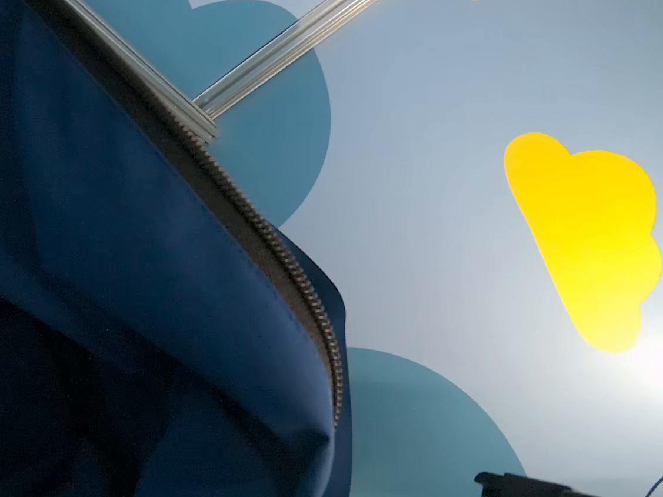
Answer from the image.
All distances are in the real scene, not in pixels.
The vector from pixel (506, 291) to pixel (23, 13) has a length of 72 cm.
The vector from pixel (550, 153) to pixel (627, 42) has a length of 18 cm.
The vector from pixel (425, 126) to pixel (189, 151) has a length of 71 cm.
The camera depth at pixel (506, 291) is 70 cm.
